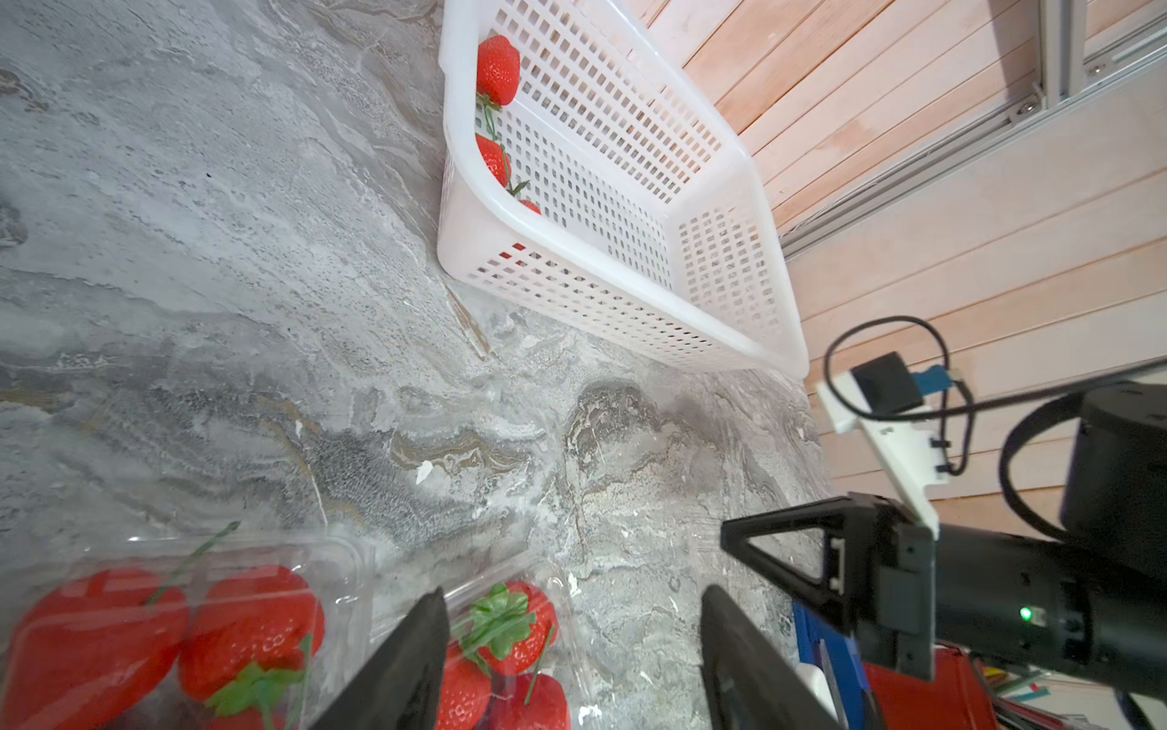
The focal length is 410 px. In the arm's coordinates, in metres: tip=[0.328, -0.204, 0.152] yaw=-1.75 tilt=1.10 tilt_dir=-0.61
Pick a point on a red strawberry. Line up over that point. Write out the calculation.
Red strawberry: pixel (500, 59)
Where the gripper would land: (382, 602)
Offset right in the picture: about 0.000 m
Offset up in the picture: about 0.341 m
Picture right, in the arm's axes = (cos(yaw), sin(yaw)) = (cos(-1.75), sin(-1.75)) = (-0.178, -0.984)
Picture up, in the arm's axes = (-sin(yaw), cos(yaw)) = (0.984, -0.178)
Move = offset right * picture right + offset up * picture up = 0.000 * (-0.178, -0.984) + 0.341 * (0.984, -0.178) = (0.336, -0.061) m
New position = tip + move = (0.328, -0.204) + (0.336, -0.061) = (0.664, -0.265) m
Distance to move = sqrt(0.336^2 + (-0.061)^2) = 0.341 m
Already lined up (within 0.02 m)? 0.341 >= 0.02, so no
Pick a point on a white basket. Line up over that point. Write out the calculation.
White basket: pixel (646, 257)
Where the gripper would land: (382, 602)
Offset right in the picture: about 0.207 m
Offset up in the picture: about 0.306 m
Picture right, in the arm's axes = (cos(yaw), sin(yaw)) = (cos(-1.75), sin(-1.75)) = (-0.178, -0.984)
Picture up, in the arm's axes = (-sin(yaw), cos(yaw)) = (0.984, -0.178)
Move = offset right * picture right + offset up * picture up = 0.207 * (-0.178, -0.984) + 0.306 * (0.984, -0.178) = (0.264, -0.258) m
New position = tip + move = (0.328, -0.204) + (0.264, -0.258) = (0.592, -0.462) m
Distance to move = sqrt(0.264^2 + (-0.258)^2) = 0.369 m
Already lined up (within 0.02 m)? 0.369 >= 0.02, so no
